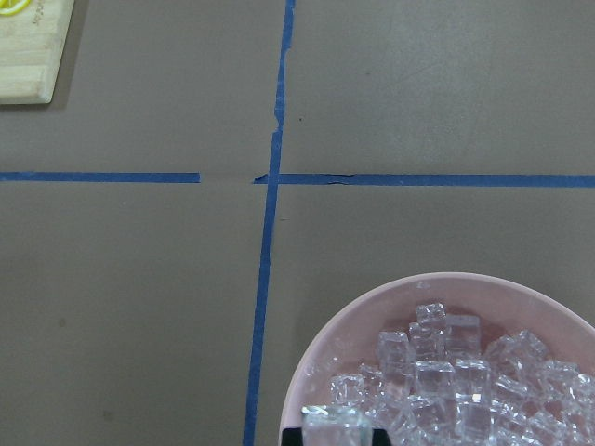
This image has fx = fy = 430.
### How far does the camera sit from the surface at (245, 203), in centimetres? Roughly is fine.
The camera is 40 centimetres from the surface at (245, 203).

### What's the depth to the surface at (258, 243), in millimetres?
Somewhere near 385 millimetres.

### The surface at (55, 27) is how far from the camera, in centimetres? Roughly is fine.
Maybe 47 centimetres.

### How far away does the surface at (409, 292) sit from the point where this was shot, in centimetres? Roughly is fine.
It's roughly 27 centimetres from the lens.

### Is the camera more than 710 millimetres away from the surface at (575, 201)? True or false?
False.

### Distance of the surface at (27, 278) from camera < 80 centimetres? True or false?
True.

